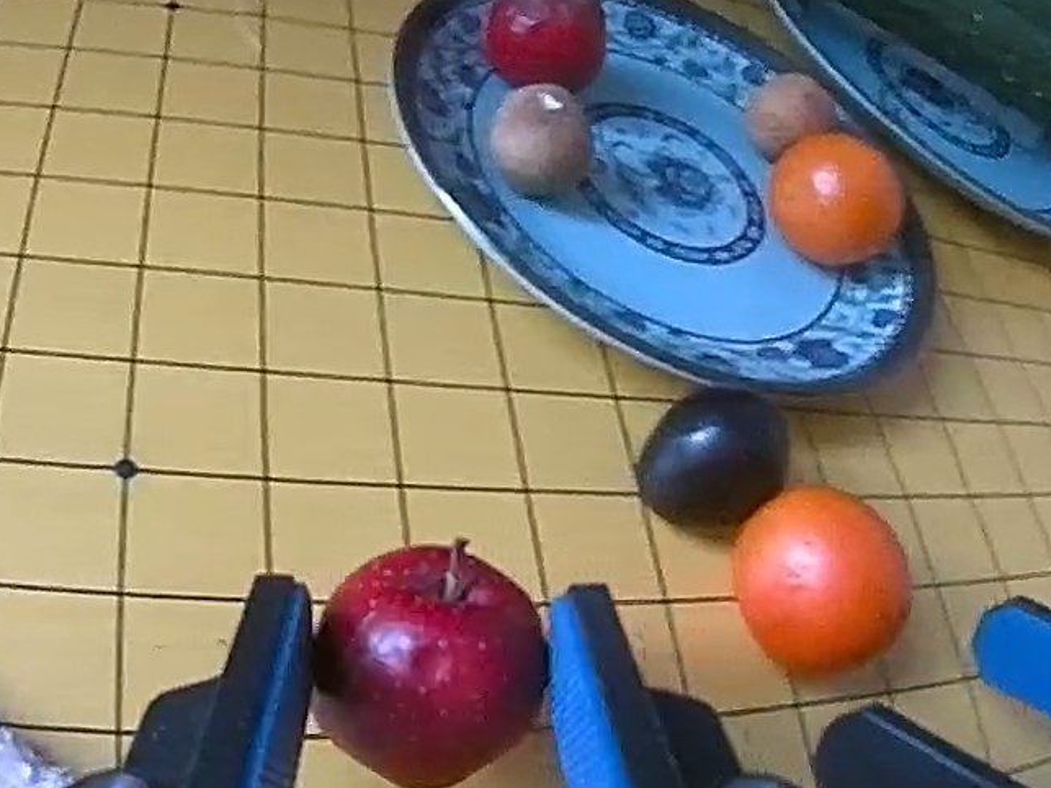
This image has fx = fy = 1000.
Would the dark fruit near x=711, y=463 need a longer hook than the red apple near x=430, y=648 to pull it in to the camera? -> yes
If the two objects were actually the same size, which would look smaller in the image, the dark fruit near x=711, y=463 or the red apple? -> the dark fruit
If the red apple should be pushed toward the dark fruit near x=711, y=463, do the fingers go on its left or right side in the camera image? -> left
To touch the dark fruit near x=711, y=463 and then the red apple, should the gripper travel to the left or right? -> left
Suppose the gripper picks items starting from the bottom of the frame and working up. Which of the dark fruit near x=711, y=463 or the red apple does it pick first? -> the red apple
